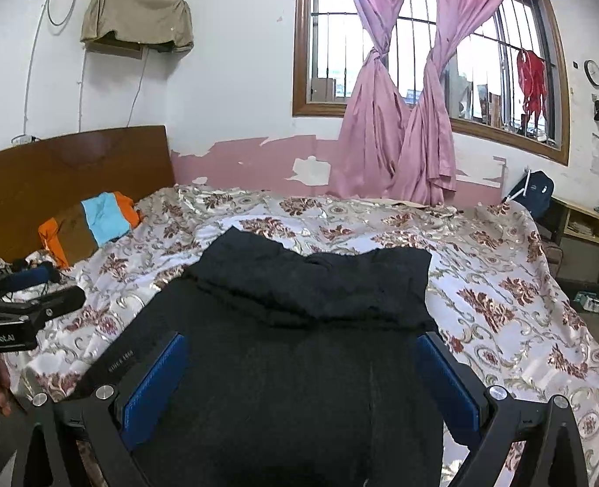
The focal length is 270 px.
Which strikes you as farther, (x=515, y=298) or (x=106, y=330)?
(x=515, y=298)

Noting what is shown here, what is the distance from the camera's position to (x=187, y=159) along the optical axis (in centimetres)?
163.9

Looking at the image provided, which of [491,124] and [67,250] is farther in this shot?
[491,124]

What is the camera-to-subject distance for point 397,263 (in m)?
0.541

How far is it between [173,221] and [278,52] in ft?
3.652

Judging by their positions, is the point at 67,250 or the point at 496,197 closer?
the point at 67,250

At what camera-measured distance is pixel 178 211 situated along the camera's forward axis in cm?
130.6

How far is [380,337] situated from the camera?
0.369 metres

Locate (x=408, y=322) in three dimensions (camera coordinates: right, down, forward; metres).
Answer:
(0.168, 0.120, 0.379)

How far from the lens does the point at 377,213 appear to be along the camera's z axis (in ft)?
3.784

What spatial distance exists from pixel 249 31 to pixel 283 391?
5.863 ft

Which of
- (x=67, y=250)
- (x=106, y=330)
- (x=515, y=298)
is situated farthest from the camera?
(x=67, y=250)

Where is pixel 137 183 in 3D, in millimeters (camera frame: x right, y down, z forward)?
(-917, -351, 1308)

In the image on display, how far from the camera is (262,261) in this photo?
53.4 cm

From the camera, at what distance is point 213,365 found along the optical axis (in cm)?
32.5

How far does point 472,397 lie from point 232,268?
0.468 m

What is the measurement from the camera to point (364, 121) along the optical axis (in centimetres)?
127.5

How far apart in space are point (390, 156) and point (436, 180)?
26.9cm

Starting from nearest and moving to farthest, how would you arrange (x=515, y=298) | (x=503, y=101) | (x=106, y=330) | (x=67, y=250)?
(x=106, y=330), (x=515, y=298), (x=67, y=250), (x=503, y=101)

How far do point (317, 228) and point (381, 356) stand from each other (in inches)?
27.03

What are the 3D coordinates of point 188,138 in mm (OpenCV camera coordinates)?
(-728, -701, 1584)

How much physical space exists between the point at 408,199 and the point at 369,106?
0.530 m

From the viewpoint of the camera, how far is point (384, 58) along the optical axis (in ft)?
3.871
